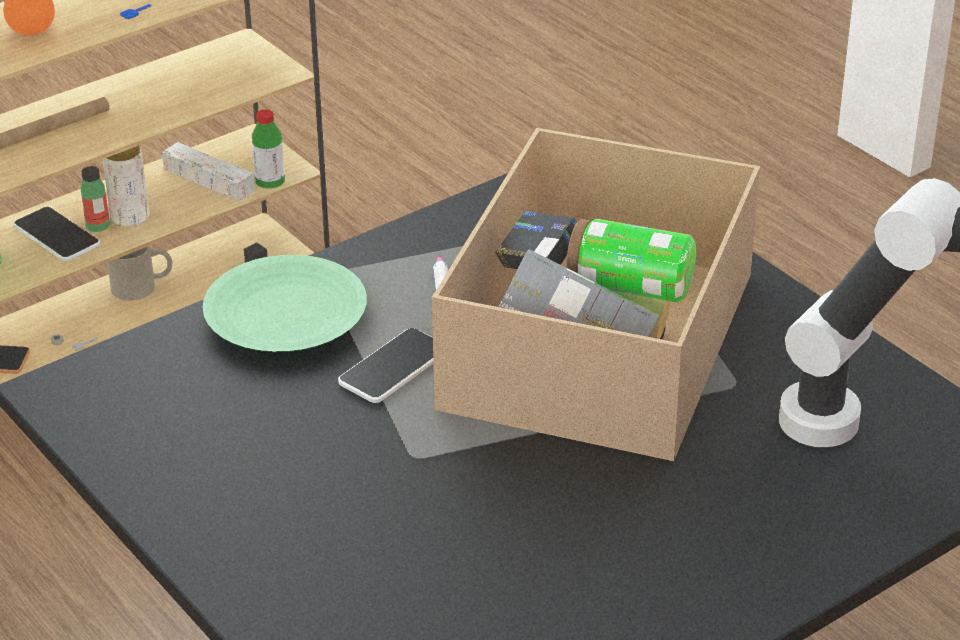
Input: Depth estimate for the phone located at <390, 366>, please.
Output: 254 cm
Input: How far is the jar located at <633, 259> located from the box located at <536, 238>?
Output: 14 cm
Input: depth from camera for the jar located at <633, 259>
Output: 243 cm
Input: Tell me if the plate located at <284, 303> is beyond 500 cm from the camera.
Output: no
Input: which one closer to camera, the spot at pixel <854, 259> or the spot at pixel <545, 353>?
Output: the spot at pixel <545, 353>
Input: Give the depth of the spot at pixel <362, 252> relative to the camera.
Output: 276 cm
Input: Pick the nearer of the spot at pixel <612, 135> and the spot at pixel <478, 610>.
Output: the spot at pixel <478, 610>
